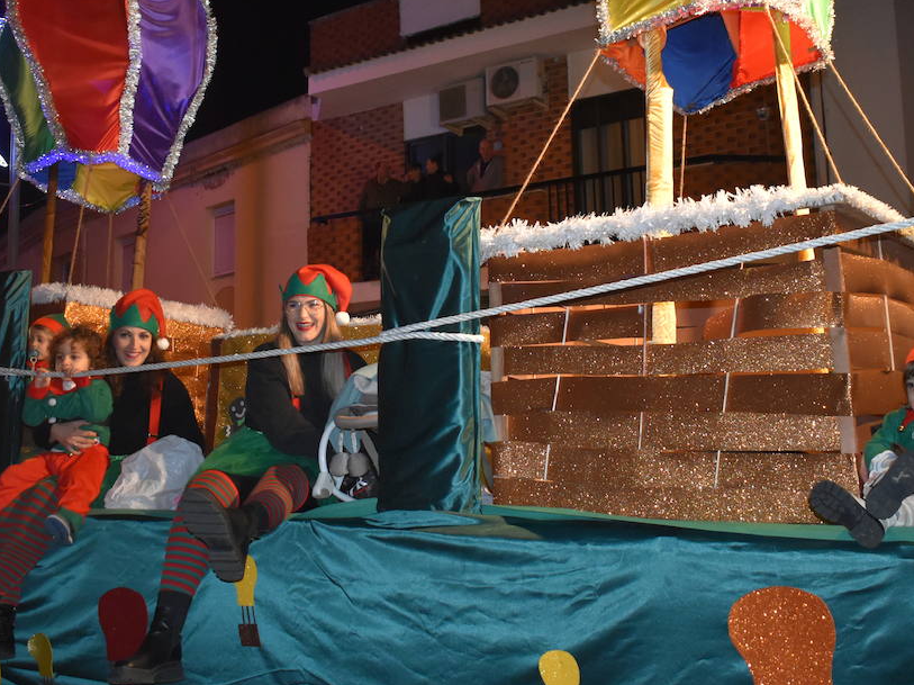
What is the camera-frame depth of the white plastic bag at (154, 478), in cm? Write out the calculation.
Opposite edges: (104, 508), (201, 448)
Actual size parallel to the image plane: about 44.7 cm
Size in pixels = sqrt((201 - 104)^2 + (508 - 448)^2) = 114 px
Focal length: about 980 px
Depth = focal length * actual size / size in pixels = 980 * 44.7 / 114 = 384.3 cm
